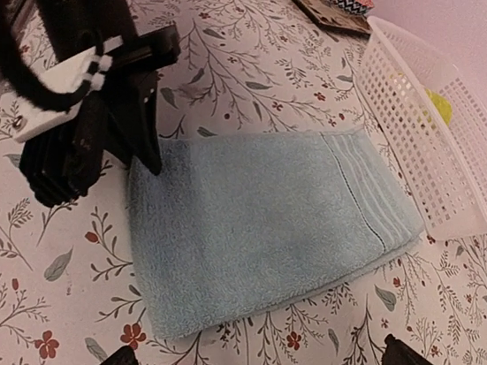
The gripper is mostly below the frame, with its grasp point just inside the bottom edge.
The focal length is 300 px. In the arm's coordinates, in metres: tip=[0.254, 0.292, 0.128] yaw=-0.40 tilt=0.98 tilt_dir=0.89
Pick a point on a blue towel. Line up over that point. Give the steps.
Blue towel: pixel (251, 224)
Going straight down, the gripper lands at: (198, 358)
Offset right in the picture ≈ 0.038 m
Offset up in the picture ≈ 0.105 m
Picture right, in the arm's axes = (cos(yaw), sin(yaw)) = (cos(-0.40), sin(-0.40)) = (0.921, -0.389)
Picture up, in the arm's axes = (-sin(yaw), cos(yaw)) = (0.389, 0.921)
Move = offset right * picture right + offset up * picture up = 0.038 * (0.921, -0.389) + 0.105 * (0.389, 0.921) = (0.076, 0.082) m
New position = tip + move = (0.254, 0.292) + (0.076, 0.082) = (0.330, 0.374) m
Distance to move = sqrt(0.076^2 + 0.082^2) = 0.112 m
Lined up to begin with (within 0.02 m)? 0.112 >= 0.02, so no
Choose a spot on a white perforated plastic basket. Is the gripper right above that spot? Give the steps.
White perforated plastic basket: pixel (460, 167)
Going straight down, the gripper lands at: (198, 358)
Offset right in the picture ≈ 0.236 m
Offset up in the picture ≈ 0.158 m
Picture right, in the arm's axes = (cos(yaw), sin(yaw)) = (cos(-0.40), sin(-0.40)) = (0.921, -0.389)
Picture up, in the arm's axes = (-sin(yaw), cos(yaw)) = (0.389, 0.921)
Move = offset right * picture right + offset up * picture up = 0.236 * (0.921, -0.389) + 0.158 * (0.389, 0.921) = (0.279, 0.054) m
New position = tip + move = (0.254, 0.292) + (0.279, 0.054) = (0.533, 0.346) m
Distance to move = sqrt(0.279^2 + 0.054^2) = 0.284 m
Lined up (within 0.02 m)? 0.284 >= 0.02, so no
